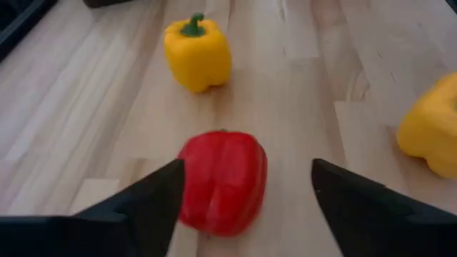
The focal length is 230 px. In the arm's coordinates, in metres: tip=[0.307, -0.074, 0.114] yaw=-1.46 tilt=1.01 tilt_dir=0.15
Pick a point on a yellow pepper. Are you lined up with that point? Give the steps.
Yellow pepper: at (196, 53)
Where the gripper would land, going straight down: (251, 220)
Offset right in the picture ≈ -0.048 m
Offset up in the picture ≈ 0.160 m
Picture right, in the arm's axes = (cos(yaw), sin(yaw)) = (cos(-1.46), sin(-1.46)) = (0.111, -0.994)
Picture up, in the arm's axes = (-sin(yaw), cos(yaw)) = (0.994, 0.111)
Move = offset right · picture right + offset up · picture up = -0.048 · (0.111, -0.994) + 0.160 · (0.994, 0.111) = (0.154, 0.065) m
Goal = tip + move = (0.307, -0.074) + (0.154, 0.065) = (0.461, -0.009) m
Length of the move = √(0.154² + 0.065²) = 0.167 m
Lined up (within 0.02 m)? 0.167 ≥ 0.02, so no
